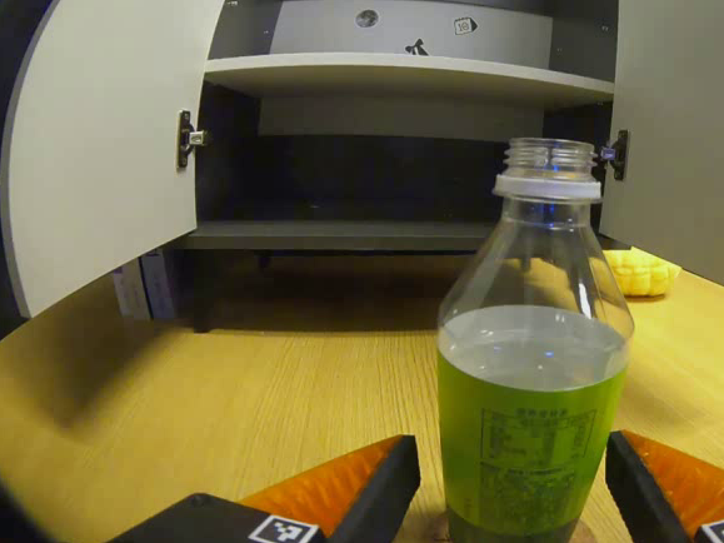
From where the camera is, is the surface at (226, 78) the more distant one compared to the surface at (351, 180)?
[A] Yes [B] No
[B] No
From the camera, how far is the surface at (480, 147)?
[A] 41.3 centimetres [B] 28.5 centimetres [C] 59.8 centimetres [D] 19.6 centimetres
[C] 59.8 centimetres
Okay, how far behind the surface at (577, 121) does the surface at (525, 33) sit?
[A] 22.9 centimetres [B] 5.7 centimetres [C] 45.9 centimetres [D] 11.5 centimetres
[D] 11.5 centimetres
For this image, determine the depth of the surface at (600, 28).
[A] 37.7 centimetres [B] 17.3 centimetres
[A] 37.7 centimetres
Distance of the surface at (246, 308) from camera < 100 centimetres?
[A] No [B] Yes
[B] Yes
